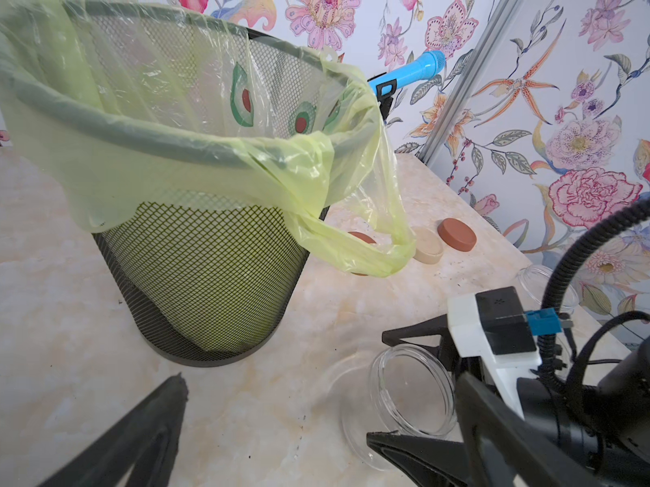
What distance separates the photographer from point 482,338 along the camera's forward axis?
170 millimetres

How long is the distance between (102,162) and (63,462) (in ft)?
0.86

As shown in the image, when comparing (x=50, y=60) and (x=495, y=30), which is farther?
(x=495, y=30)

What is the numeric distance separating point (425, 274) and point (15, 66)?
20.80 inches

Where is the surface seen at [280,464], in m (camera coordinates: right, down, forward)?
(-0.043, 0.200, 0.268)

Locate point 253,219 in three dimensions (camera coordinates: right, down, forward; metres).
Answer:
(-0.043, -0.013, 0.162)

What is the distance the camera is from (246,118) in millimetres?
290

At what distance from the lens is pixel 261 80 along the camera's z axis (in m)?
0.28

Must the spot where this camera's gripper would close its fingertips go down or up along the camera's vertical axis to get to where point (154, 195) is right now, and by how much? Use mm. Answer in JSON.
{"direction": "up", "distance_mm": 70}

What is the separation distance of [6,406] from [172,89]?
305 millimetres

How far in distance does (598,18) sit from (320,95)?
70.6cm

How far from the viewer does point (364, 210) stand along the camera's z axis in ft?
0.86

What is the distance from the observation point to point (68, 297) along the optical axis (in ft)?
1.02

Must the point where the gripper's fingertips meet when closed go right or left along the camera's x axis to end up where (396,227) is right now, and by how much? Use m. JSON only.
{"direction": "right", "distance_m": 0.065}

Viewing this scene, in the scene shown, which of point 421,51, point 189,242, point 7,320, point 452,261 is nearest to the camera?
point 189,242

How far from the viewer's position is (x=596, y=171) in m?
0.60

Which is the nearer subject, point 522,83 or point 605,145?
point 605,145

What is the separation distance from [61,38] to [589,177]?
87.2 cm

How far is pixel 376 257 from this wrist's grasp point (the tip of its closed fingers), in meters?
0.12

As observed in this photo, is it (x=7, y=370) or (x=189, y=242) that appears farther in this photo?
(x=7, y=370)

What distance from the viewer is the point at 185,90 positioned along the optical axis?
0.27 meters

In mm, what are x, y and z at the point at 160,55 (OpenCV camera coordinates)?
(-150, -161, 243)

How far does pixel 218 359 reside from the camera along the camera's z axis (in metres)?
0.30

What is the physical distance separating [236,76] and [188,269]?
0.646 feet

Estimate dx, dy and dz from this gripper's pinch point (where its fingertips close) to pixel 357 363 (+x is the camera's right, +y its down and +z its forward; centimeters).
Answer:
(4.3, 9.8, 26.3)

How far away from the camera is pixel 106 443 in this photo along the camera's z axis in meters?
0.07

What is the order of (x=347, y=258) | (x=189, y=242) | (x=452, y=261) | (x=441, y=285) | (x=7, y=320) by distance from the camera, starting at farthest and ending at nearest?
(x=452, y=261) → (x=441, y=285) → (x=7, y=320) → (x=347, y=258) → (x=189, y=242)
